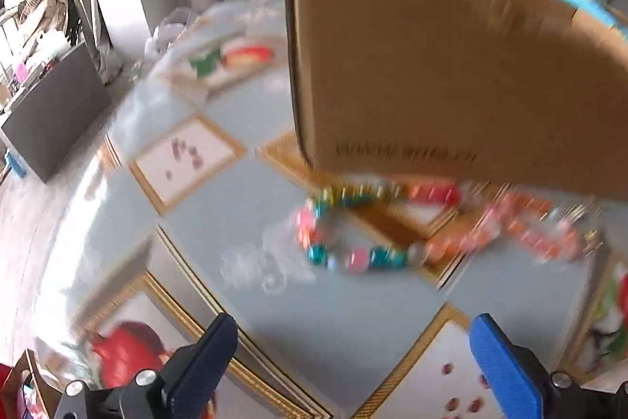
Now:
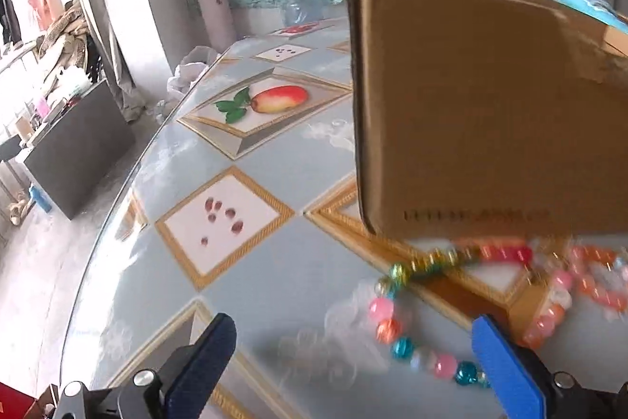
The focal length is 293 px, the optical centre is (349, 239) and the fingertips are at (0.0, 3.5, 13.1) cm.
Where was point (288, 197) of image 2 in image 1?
[243, 137]
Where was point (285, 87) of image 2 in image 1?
[253, 47]
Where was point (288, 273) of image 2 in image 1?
[236, 199]
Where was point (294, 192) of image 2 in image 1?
[249, 133]
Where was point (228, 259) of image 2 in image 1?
[188, 190]
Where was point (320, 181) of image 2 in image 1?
[272, 124]
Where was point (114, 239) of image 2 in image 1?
[91, 180]
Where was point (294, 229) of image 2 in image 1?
[245, 164]
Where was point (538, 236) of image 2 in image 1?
[470, 181]
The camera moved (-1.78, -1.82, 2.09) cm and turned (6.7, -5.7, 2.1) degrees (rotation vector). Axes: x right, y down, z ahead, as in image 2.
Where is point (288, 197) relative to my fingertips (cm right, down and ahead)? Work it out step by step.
Same point in image 1: (243, 137)
Lens distortion: too large to triangulate
Depth ≈ 16.6 cm
Right of the camera ≈ -3.6 cm
Down from the camera ≈ -2.5 cm
Offset = (right, down, depth) - fingertips = (-3.6, -2.5, 16.6) - (0.0, 3.5, 13.1) = (-3.6, -6.0, 3.5) cm
Between the fingers? no
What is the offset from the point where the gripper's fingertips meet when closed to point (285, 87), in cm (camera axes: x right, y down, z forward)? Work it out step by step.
Same point in image 1: (253, 47)
Lens distortion: too large to triangulate
Depth ≈ 25.4 cm
Right of the camera ≈ -6.4 cm
Down from the camera ≈ -14.9 cm
Offset = (right, down, depth) - fingertips = (-6.4, -14.9, 25.4) - (0.0, 3.5, 13.1) = (-6.4, -18.4, 12.3) cm
Between the fingers? no
